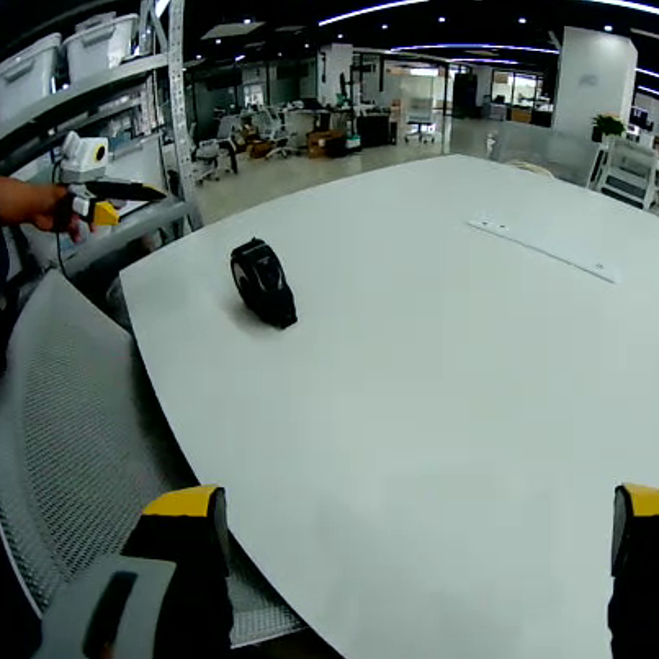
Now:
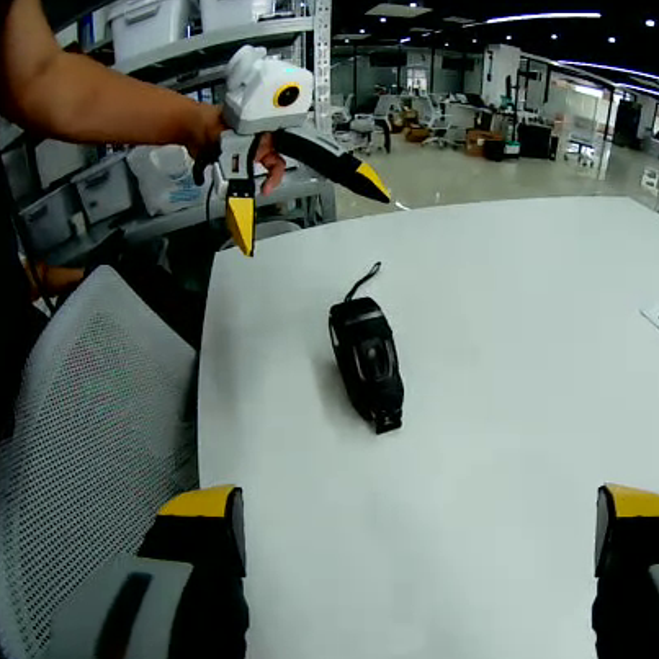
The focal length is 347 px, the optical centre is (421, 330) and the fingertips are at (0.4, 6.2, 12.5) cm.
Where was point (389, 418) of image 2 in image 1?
[287, 315]
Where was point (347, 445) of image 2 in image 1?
[259, 343]
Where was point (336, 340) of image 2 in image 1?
[239, 273]
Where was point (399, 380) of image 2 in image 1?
[288, 287]
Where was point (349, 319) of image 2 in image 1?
[245, 251]
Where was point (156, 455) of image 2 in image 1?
[124, 422]
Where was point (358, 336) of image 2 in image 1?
[254, 258]
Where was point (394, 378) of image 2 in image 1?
[284, 286]
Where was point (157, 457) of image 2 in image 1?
[126, 423]
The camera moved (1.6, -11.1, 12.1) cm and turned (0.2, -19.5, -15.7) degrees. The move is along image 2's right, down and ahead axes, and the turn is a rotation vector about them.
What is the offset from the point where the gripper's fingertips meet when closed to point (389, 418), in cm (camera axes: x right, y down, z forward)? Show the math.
Same point in image 1: (287, 315)
Lens distortion: small
Corrected for the turn = (287, 315) rotated by (-0.2, 19.5, 15.7) degrees = (418, 299)
Shift in y = 299 − 418 = -119 px
Pixels from centre = 299 − 330 = -31 px
Depth = (focal length × move down − pixels from centre × move ahead) ÷ shift = (347 × (-11.1) − (-31) × 12.1) ÷ (-119) = (-3851.7 − (-375.1)) ÷ (-119) = -3476.6 ÷ (-119) = 29.2 cm
Right of the camera ≈ -2.8 cm
Down from the camera ≈ 7.6 cm
From the fingertips = (right, down, depth) − fingertips = (-2.8, 7.6, 29.2) − (0.4, 6.2, 12.5) = (-3.2, 1.4, 16.7) cm
Between the fingers? no
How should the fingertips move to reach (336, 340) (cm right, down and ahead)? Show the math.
Same point in image 1: (239, 273)
Lens distortion: too large to triangulate
Depth ≈ 31.1 cm
Right of the camera ≈ -7.8 cm
Down from the camera ≈ 1.0 cm
From the fingertips = (right, down, depth) − fingertips = (-7.8, 1.0, 31.1) − (0.4, 6.2, 12.5) = (-8.2, -5.2, 18.6) cm
Between the fingers? no
